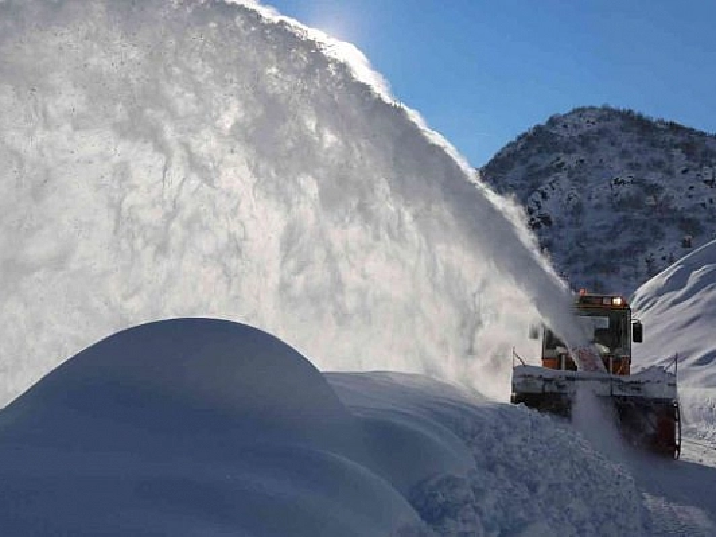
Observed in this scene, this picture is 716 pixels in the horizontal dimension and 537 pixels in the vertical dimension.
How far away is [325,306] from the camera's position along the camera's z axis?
13637 millimetres

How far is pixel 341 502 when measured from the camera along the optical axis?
3.44 metres

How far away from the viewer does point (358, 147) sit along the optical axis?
12096 mm

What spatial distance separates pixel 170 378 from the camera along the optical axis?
4.13m

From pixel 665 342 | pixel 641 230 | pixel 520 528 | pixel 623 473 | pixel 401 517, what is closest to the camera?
pixel 401 517

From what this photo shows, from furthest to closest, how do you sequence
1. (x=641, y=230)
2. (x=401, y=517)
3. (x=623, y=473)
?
1. (x=641, y=230)
2. (x=623, y=473)
3. (x=401, y=517)

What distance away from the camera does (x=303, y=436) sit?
4.15 metres

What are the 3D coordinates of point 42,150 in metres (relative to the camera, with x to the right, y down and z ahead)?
(-4.59, -1.72, 11.36)

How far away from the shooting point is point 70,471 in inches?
125

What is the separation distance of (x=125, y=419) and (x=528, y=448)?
3.68 meters

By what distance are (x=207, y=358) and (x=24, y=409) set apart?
38.0 inches

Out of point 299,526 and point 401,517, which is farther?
point 401,517

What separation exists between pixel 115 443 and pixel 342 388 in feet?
11.1

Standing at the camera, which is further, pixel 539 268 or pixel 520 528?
pixel 539 268

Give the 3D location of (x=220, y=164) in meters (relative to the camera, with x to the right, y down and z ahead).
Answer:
(-2.19, -1.64, 12.50)

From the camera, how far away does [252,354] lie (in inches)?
174

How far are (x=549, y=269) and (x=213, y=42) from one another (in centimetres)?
605

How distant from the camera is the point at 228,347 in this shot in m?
4.41

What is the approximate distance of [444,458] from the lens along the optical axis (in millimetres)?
4940

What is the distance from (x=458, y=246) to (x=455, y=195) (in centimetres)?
81

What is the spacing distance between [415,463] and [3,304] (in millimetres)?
8036

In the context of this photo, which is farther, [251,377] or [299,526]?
[251,377]

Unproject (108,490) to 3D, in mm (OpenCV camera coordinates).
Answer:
(-966, 860, 3033)
